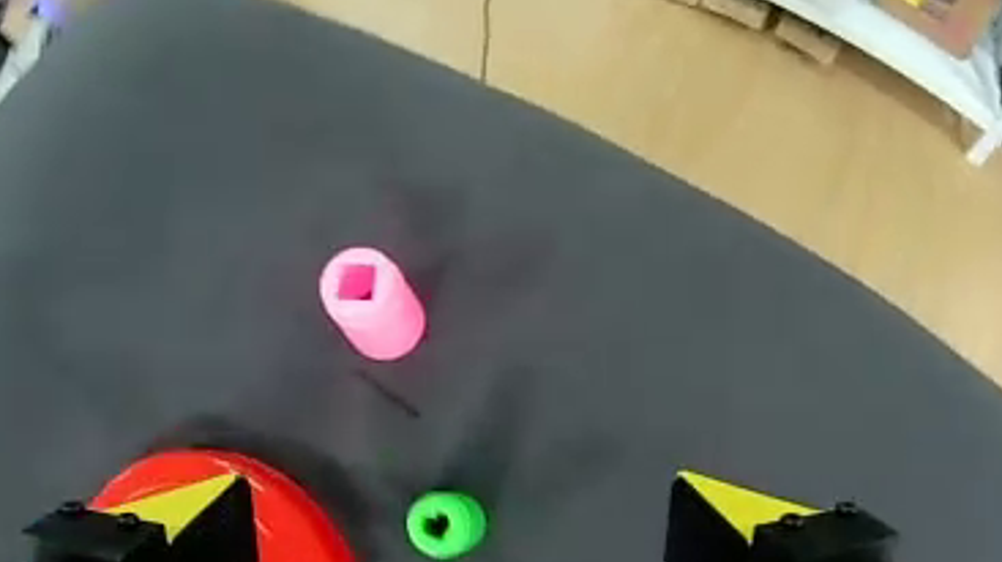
Give a pixel on a pink cylinder, and its distance along the optical axis in millimetres. If it isn't there, say "n/a".
x=369, y=306, 241 mm
Where in the image do you see the green cylinder, and how far from the camera (in millimetres)? If it isn't there, say "n/a".
x=443, y=527, 213 mm
